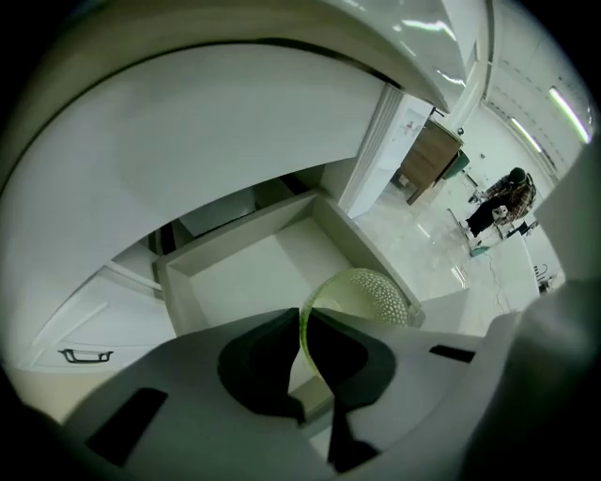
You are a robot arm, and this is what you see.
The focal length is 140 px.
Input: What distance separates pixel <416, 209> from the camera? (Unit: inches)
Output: Somewhere near 47.6 inches.
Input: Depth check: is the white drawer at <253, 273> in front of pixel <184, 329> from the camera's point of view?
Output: nope
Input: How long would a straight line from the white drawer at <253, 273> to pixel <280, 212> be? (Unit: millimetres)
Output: Best guess: 101 millimetres.
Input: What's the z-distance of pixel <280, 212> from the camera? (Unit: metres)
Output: 0.205 metres.
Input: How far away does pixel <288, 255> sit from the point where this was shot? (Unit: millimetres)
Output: Around 227 millimetres.
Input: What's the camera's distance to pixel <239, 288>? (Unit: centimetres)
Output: The depth is 19.2 centimetres.
